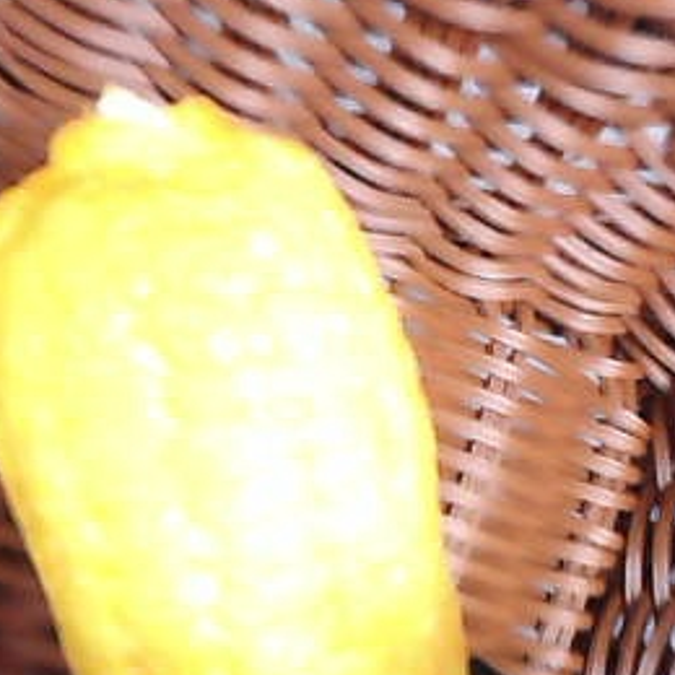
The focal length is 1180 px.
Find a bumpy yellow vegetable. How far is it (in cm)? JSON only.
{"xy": [196, 369], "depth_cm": 9.5}
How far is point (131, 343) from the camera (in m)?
0.095
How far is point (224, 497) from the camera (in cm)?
9.8
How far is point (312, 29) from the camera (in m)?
0.174
